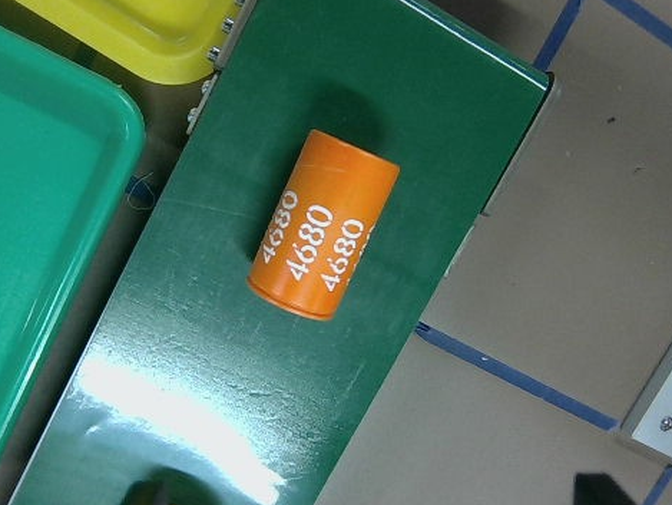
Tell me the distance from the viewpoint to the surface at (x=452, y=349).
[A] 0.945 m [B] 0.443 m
B
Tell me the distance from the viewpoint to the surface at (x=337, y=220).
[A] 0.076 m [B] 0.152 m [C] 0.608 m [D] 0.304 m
D
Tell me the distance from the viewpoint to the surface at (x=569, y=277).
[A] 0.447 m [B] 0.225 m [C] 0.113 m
A
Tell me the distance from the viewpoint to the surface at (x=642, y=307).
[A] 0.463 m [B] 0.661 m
A
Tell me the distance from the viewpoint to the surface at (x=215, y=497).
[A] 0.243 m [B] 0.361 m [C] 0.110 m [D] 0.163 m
B
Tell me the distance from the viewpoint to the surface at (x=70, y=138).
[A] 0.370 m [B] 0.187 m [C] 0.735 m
A
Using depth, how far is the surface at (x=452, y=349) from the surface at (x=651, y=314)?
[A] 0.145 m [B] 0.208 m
A
